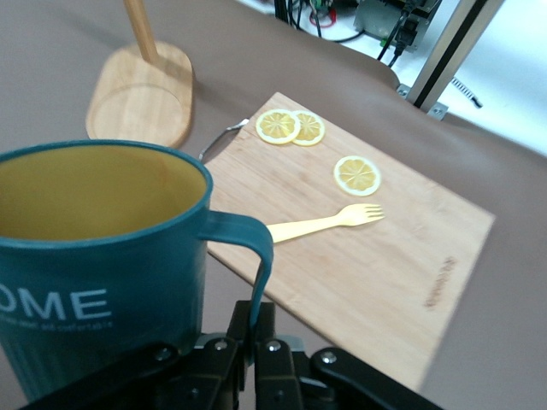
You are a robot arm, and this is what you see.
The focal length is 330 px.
Depth comparison of the cutting board at (376, 265) and the cup at (94, 265): the farther is the cutting board.
The estimated distance from the cup at (94, 265) to the cutting board at (376, 265) is 32.8 centimetres.
The range from the camera to pixel (300, 171) is 41.6 centimetres.
Of pixel (406, 313) and pixel (425, 43), the one in front from the camera's view is pixel (406, 313).
